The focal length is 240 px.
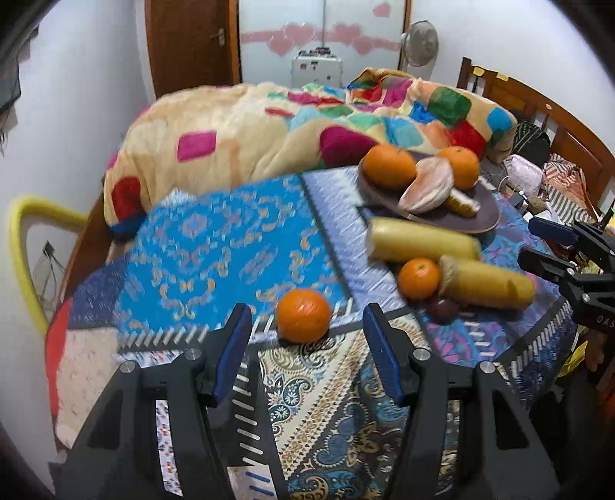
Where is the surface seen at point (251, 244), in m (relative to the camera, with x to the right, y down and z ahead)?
(-0.053, -0.004, 0.219)

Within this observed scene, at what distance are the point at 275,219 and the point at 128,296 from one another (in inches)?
6.77

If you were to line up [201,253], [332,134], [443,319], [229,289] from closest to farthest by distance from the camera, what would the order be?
[443,319] → [229,289] → [201,253] → [332,134]

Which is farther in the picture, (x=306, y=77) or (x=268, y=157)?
(x=306, y=77)

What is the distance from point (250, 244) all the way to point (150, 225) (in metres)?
0.143

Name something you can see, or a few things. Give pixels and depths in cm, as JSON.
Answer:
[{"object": "patterned bedspread", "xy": [215, 246], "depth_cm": 21.7}, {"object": "small dark round fruit", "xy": [444, 309], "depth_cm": 15.5}]

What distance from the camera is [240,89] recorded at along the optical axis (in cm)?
73.5

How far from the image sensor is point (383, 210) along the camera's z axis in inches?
9.80

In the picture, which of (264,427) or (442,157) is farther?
(442,157)

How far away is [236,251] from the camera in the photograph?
0.212 meters

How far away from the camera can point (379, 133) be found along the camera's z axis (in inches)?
20.05

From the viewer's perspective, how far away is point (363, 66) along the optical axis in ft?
5.238

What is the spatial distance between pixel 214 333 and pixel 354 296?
0.383 ft

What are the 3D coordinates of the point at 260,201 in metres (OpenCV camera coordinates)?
(-0.054, -0.052, 0.261)

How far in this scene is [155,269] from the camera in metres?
0.196

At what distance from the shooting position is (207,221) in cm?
24.0

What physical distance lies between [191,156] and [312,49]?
1.778m

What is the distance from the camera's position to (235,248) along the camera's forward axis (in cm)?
21.5
